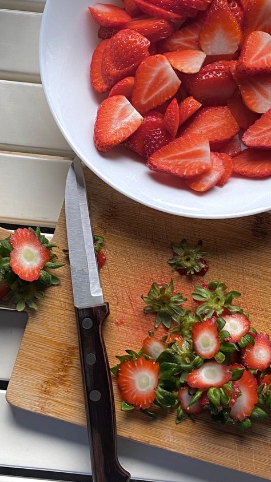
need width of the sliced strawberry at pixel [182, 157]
That'd be about 1.0 inches.
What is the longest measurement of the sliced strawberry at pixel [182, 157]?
Around 1.5 inches, longest side.
